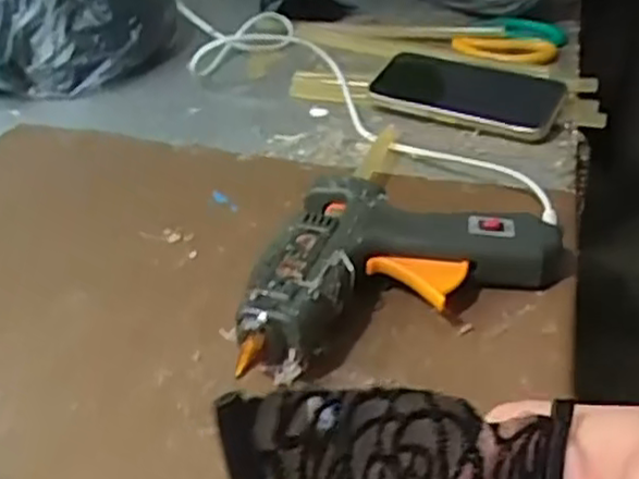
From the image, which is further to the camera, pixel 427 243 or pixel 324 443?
pixel 427 243

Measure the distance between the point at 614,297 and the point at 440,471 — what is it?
97.0cm

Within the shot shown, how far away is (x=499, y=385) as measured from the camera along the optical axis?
39.4 centimetres

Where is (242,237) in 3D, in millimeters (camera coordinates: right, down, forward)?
(-53, -1, 517)

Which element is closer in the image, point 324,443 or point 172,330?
point 324,443

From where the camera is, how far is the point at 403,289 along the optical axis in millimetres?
450

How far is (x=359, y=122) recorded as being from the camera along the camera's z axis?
24.83 inches

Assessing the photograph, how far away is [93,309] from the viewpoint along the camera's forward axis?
455mm

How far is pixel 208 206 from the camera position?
54.0 cm

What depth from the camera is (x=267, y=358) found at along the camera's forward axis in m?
0.389

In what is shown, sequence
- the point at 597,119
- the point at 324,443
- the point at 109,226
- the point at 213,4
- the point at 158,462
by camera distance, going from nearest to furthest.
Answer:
1. the point at 324,443
2. the point at 158,462
3. the point at 109,226
4. the point at 597,119
5. the point at 213,4

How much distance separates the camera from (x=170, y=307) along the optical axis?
456mm

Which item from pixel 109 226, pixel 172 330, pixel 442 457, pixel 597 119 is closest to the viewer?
pixel 442 457

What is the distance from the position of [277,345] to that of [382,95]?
0.317 m

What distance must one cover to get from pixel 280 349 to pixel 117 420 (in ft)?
0.307

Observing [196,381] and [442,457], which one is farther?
[196,381]

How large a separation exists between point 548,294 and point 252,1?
0.519 m

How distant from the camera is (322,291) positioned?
39.8 cm

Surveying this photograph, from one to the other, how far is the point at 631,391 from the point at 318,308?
0.797 meters

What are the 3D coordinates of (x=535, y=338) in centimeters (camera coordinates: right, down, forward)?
(11.9, 5.4, 41.9)

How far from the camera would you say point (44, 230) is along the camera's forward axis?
0.524 meters

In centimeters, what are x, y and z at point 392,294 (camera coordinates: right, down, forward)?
(4.4, 3.3, 45.3)

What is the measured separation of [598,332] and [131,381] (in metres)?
0.801
